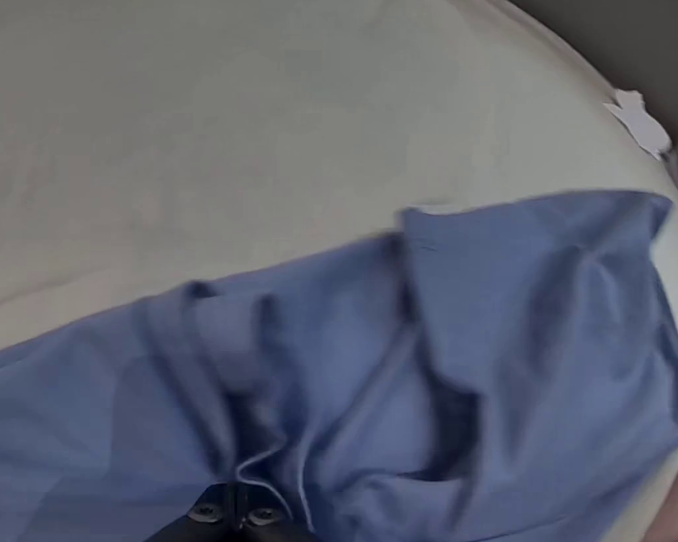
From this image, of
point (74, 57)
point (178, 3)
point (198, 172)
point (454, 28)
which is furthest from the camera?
point (454, 28)

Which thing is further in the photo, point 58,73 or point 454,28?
point 454,28

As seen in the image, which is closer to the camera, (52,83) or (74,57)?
(52,83)

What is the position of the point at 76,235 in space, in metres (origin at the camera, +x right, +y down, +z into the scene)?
(-0.114, -0.020, 0.138)

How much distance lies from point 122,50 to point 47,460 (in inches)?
11.48

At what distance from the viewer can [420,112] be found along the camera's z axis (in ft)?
0.847

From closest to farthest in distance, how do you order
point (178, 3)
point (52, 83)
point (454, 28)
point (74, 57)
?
point (52, 83), point (74, 57), point (178, 3), point (454, 28)

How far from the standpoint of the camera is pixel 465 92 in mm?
302

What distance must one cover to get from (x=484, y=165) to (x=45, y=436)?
0.982 feet

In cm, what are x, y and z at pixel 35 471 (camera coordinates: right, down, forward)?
(-13.5, 9.1, 11.3)

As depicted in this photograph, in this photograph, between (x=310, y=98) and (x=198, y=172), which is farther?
(x=310, y=98)

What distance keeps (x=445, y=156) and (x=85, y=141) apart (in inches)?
8.50

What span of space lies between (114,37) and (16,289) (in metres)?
0.249

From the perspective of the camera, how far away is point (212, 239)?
155mm

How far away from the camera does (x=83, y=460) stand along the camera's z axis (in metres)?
0.121

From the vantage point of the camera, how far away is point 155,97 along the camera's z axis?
0.201 metres

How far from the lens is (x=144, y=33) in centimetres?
25.2

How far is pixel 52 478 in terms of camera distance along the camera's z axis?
116 millimetres

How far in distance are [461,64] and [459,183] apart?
0.201m

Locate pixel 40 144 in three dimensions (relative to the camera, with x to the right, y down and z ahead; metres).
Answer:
(-0.163, -0.082, 0.161)

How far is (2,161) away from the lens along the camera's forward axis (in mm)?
149

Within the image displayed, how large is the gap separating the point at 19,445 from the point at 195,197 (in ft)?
0.477

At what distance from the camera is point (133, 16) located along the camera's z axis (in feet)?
0.888
